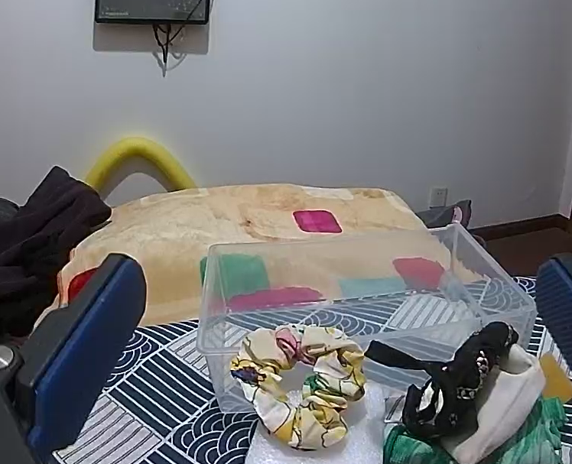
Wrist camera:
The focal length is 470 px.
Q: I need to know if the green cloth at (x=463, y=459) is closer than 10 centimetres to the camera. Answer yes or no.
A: no
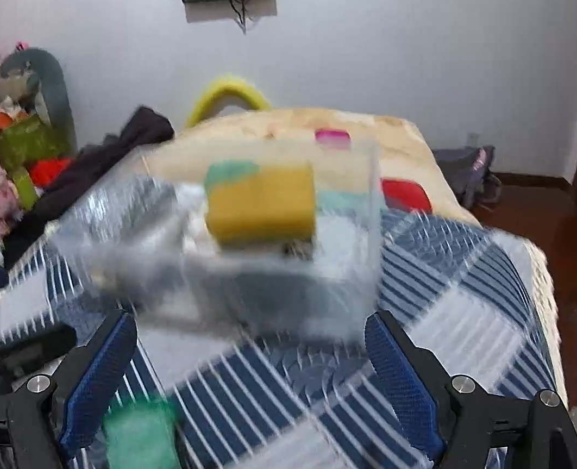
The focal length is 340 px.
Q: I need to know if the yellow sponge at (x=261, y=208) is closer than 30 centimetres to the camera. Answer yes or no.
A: yes
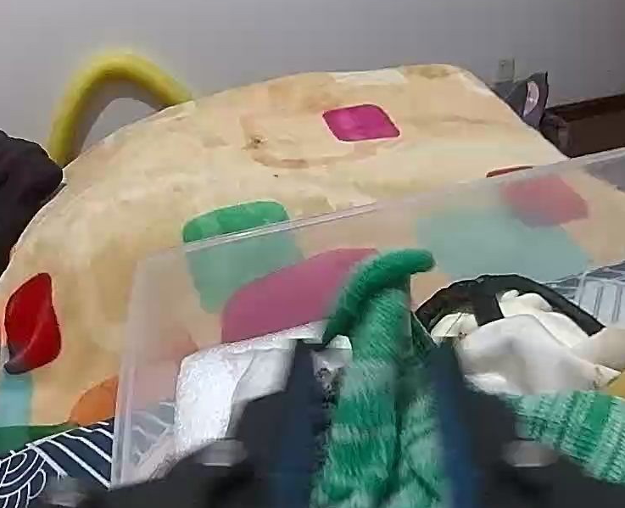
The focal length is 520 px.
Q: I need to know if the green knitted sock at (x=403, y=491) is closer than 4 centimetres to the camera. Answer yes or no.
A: no
